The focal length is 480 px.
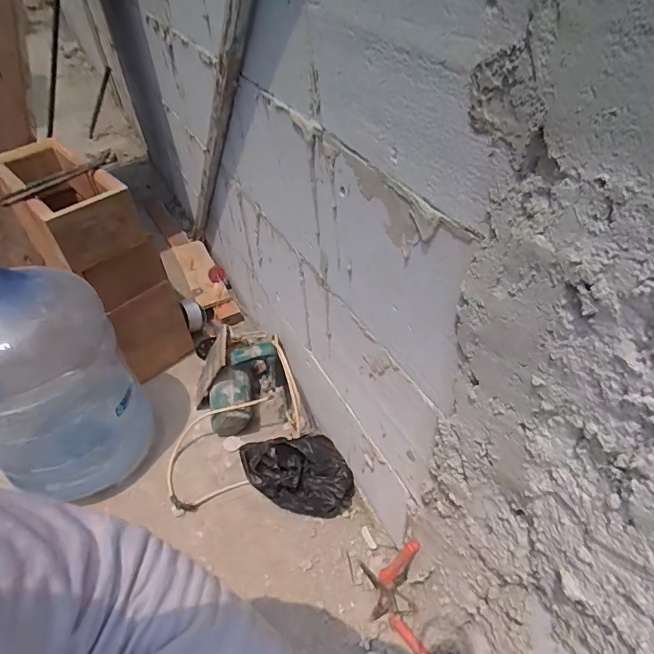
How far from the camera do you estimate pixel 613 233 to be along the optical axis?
0.749 ft

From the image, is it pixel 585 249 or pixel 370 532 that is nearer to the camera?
pixel 585 249

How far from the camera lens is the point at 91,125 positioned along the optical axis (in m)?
2.017

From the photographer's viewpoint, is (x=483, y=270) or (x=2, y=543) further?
(x=483, y=270)

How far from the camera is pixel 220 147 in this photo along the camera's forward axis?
83.1 cm

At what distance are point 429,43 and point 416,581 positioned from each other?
65.1cm

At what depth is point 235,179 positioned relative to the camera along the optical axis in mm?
821

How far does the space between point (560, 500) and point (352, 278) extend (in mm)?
297

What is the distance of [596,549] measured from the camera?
0.323 m

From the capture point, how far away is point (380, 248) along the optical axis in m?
0.451

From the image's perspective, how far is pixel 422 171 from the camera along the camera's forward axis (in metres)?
0.350

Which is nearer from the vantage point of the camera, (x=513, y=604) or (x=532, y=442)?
(x=532, y=442)

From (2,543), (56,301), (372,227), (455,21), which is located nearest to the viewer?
(2,543)

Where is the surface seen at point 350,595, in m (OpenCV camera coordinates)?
(0.036, 0.413, 0.733)

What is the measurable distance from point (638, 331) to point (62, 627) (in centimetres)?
31.3

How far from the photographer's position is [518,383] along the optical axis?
0.330m

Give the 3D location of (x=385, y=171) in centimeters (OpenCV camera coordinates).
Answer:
(4.8, -12.8, 39.4)

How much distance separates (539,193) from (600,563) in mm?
253

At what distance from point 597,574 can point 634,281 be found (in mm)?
224

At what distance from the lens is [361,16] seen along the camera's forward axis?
345 mm

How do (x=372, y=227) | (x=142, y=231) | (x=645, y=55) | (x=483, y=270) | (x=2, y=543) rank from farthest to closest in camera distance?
(x=142, y=231) → (x=372, y=227) → (x=483, y=270) → (x=2, y=543) → (x=645, y=55)

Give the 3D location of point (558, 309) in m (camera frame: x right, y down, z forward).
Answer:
(0.133, -0.010, 0.273)

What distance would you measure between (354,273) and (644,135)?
0.342m
